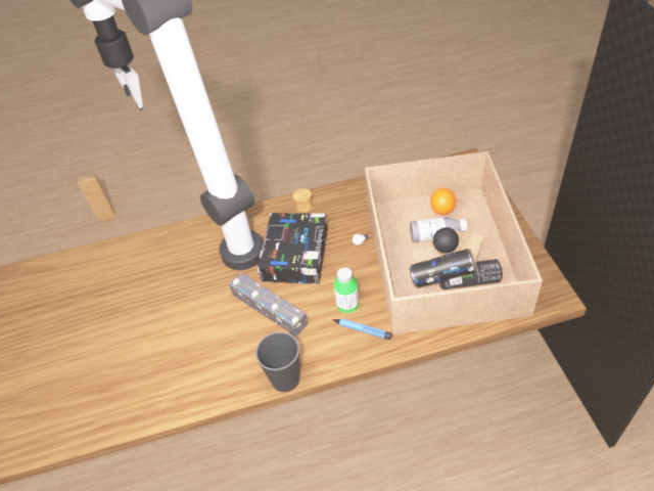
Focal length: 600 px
which is nearer, the bottle near [346, 291] or the cylinder near [302, 201]
Tell me briefly.
Looks like the bottle.

Not the pixel distance, the real one: how far is the marker near [364, 328] from the cup near [279, 356]? In meters, please. Tell me briefly.
It's about 0.2 m.

Distance of the cylinder near [302, 201] relative to the bottle near [346, 291]? In meters, please. Tell me briefly.
Roughly 0.3 m in a straight line.

What is the Euclidean distance between point [408, 336] and point [524, 209]? In meters, please. Tell me briefly.
I'd say 1.7 m.

